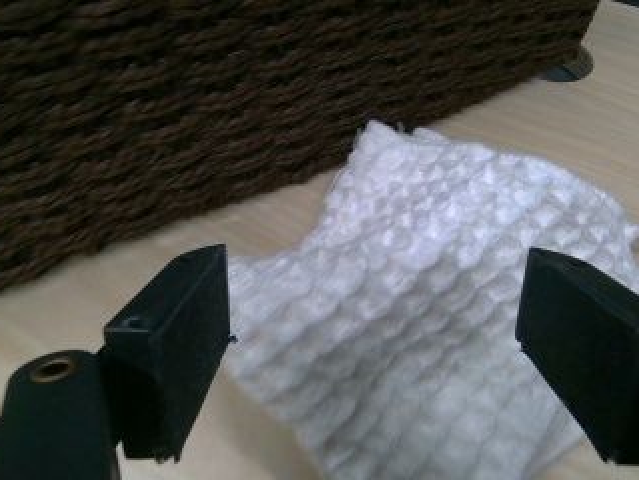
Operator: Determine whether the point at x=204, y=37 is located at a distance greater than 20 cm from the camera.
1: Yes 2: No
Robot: 2
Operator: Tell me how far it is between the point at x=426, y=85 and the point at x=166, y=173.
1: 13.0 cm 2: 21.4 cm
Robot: 1
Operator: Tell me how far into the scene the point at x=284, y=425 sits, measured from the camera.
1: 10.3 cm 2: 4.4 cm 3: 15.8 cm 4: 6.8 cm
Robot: 3
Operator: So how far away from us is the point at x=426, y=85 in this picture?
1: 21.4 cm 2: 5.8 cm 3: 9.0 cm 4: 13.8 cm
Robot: 1
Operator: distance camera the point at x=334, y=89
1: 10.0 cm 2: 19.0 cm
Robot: 2
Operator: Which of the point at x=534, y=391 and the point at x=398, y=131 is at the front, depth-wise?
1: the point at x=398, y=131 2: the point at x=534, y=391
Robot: 2
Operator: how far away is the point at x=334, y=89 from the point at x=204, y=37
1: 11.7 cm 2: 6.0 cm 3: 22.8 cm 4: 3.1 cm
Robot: 2
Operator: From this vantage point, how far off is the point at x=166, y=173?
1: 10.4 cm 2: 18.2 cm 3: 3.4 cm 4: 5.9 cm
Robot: 2
